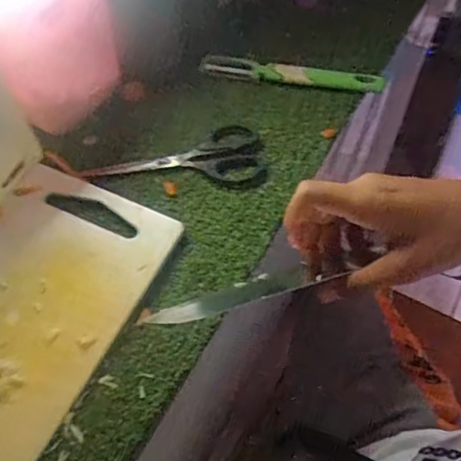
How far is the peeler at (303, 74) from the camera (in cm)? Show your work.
Edge pixels: (200, 63), (383, 87)
Actual size ≈ 17.6 cm
Size in the image = √((383 - 200)² + (87 - 63)²) = 185 px
Focal length ≈ 510 px
Distance from the camera = focal length · actual size / size in the image = 510 · 17.6 / 185 = 48.5 cm
